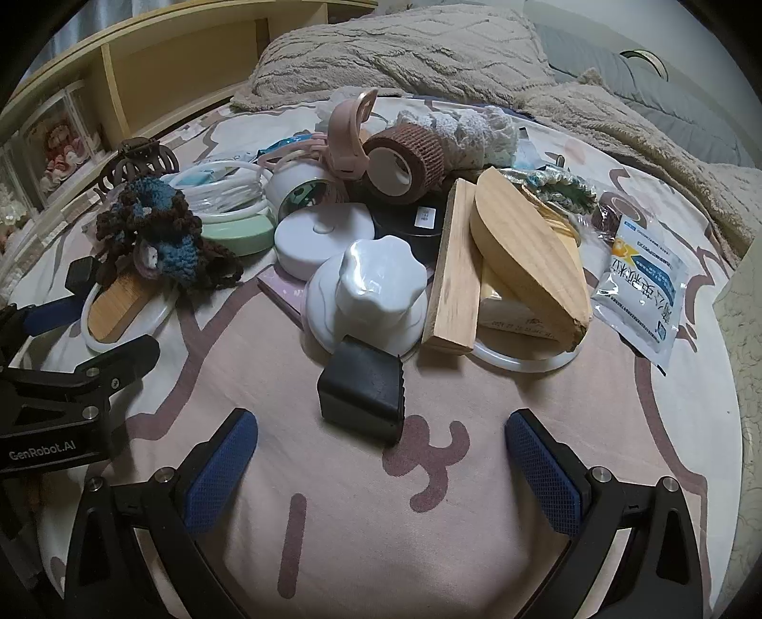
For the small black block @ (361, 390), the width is 27 mm.
